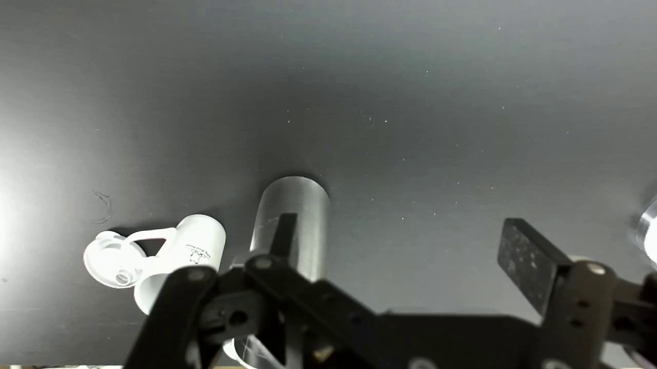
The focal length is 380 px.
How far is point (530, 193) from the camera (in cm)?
53.0
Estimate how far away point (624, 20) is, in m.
0.421
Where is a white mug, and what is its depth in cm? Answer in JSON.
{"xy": [192, 247], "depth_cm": 46.2}
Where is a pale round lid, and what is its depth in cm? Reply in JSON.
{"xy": [113, 259], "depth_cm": 55.0}
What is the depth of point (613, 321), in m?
0.114
